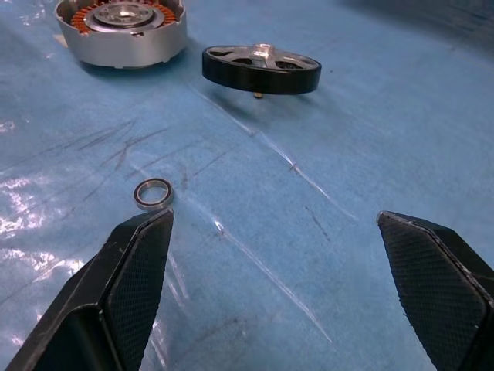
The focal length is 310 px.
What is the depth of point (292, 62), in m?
0.210
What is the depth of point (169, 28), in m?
0.222
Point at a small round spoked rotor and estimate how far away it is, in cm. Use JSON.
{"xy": [259, 69], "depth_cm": 18.5}
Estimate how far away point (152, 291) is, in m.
0.082
